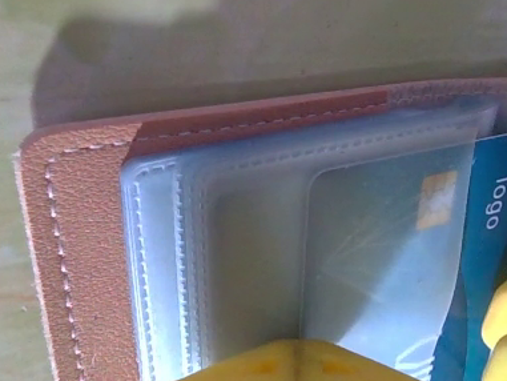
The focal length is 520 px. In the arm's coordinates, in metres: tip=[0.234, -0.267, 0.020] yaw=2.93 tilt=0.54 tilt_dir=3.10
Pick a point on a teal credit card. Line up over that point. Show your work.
Teal credit card: pixel (506, 159)
Where the gripper would land: (297, 335)
Offset right in the picture ≈ 0.043 m
Offset up in the picture ≈ 0.028 m
Picture right, in the arm's axes = (cos(yaw), sin(yaw)) = (cos(2.93), sin(2.93)) = (-0.978, 0.210)
Picture up, in the arm's axes = (-sin(yaw), cos(yaw)) = (-0.210, -0.978)
Move = offset right × picture right + offset up × picture up = 0.043 × (-0.978, 0.210) + 0.028 × (-0.210, -0.978) = (-0.048, -0.018) m
New position = tip + move = (0.234, -0.267) + (-0.048, -0.018) = (0.186, -0.285) m
Distance to move = √((-0.048)² + (-0.018)²) = 0.051 m
Lined up before the move (within 0.02 m)? 0.051 ≥ 0.02, so no
